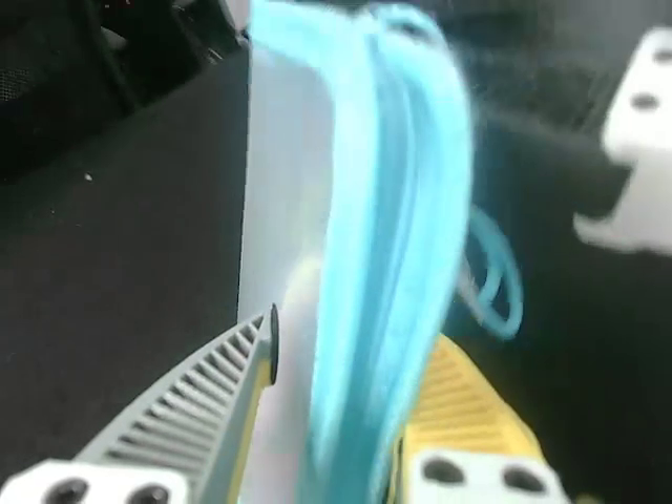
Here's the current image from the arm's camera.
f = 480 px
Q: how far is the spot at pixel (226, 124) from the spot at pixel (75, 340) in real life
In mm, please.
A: About 237mm apart.
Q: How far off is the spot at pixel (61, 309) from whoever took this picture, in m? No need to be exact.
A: Close to 0.38m.
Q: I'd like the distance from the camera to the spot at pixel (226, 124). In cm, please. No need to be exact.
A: Looks like 47cm.
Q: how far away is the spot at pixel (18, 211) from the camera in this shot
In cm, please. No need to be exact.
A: It's about 48cm away.
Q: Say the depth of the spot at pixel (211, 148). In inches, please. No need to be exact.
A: I'd estimate 18in.
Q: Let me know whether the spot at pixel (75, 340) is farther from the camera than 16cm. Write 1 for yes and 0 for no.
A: 1
